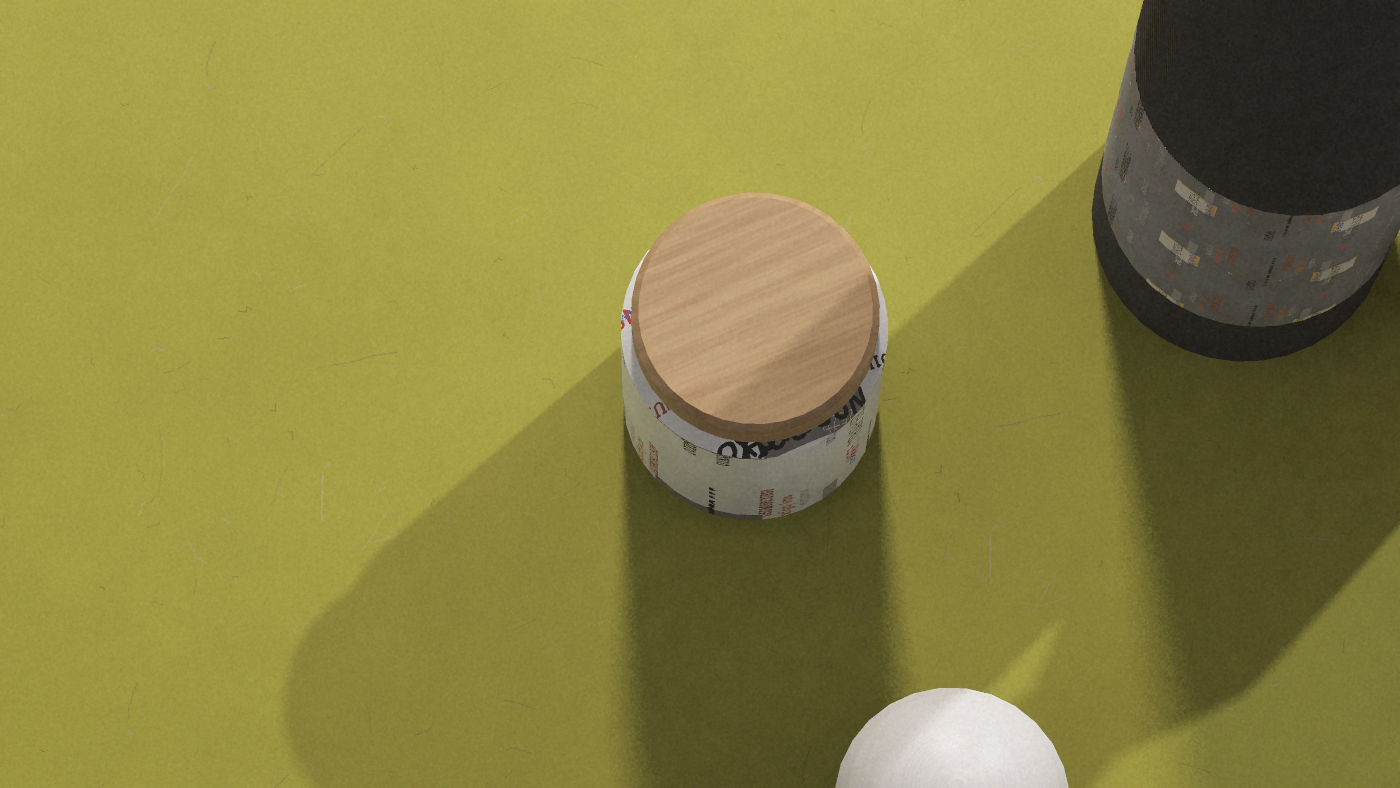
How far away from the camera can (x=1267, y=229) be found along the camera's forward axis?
59.66 inches

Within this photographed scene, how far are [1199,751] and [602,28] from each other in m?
0.279

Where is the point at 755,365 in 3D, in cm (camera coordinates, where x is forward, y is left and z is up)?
(154.4, -1.5, 0.8)

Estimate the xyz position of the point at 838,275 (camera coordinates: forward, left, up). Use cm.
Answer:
(155.0, -3.8, 3.3)

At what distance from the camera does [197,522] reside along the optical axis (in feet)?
5.369

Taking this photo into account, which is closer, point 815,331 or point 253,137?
point 815,331

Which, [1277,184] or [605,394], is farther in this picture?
[605,394]

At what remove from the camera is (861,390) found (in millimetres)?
1560

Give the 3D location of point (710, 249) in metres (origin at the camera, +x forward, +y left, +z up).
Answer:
(1.552, -0.003, 0.040)

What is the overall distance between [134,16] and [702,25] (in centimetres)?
16.9

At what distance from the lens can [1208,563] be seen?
1.635 metres

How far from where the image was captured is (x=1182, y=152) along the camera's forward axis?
4.900 ft

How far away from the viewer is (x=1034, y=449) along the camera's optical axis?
64.70 inches

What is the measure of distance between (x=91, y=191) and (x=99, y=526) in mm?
102

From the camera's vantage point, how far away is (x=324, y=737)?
1621 millimetres

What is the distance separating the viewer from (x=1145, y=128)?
1.515 m

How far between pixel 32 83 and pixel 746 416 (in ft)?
0.874

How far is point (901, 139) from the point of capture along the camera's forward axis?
5.467 ft

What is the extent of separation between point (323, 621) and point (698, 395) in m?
0.154

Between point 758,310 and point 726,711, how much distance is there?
138mm
